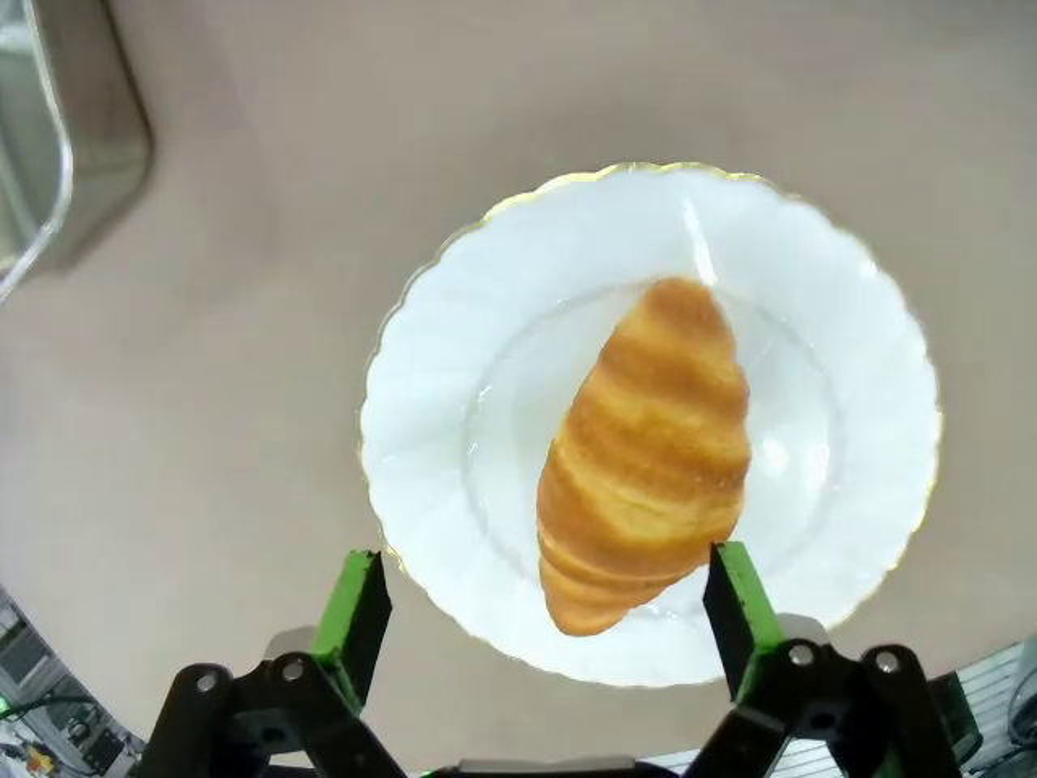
<question>Give your best guess for how wide the bread is. (Unit: cm) A rough figure will do. Tell me briefly.</question>
<answer>Width-wise, the bread comes in at 6 cm.</answer>
<question>At what distance from the camera does the bread appear? (Unit: cm) A rough figure will do. Tell me briefly.</question>
<answer>The bread appears at a camera distance of 17 cm.</answer>
